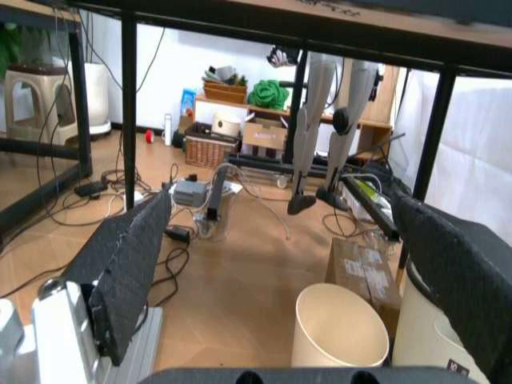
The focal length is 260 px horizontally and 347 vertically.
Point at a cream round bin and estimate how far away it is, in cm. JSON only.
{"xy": [339, 336], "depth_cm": 75.0}
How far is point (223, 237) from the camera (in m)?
1.396
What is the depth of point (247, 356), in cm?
85.0
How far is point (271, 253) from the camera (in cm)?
133.9
